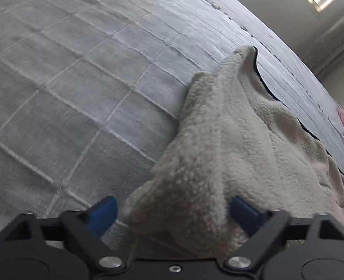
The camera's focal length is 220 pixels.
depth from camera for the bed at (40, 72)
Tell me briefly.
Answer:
Measured from the camera, the bed at (40, 72) is 17.4 centimetres away.
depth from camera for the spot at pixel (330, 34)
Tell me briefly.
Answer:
Measured from the camera, the spot at pixel (330, 34) is 163.7 centimetres away.
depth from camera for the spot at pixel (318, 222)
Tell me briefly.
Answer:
Measured from the camera, the spot at pixel (318, 222) is 7.8 centimetres away.
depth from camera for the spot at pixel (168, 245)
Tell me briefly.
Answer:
Measured from the camera, the spot at pixel (168, 245) is 16.0 centimetres away.
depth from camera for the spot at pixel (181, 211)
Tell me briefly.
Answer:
Measured from the camera, the spot at pixel (181, 211) is 12.7 centimetres away.
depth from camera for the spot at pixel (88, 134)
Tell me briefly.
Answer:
Measured from the camera, the spot at pixel (88, 134) is 17.4 centimetres away.
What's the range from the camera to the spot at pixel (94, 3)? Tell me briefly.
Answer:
The z-distance from the camera to the spot at pixel (94, 3) is 27.7 centimetres.
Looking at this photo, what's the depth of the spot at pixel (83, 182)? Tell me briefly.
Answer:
Along the camera's viewing axis, the spot at pixel (83, 182) is 15.3 centimetres out.
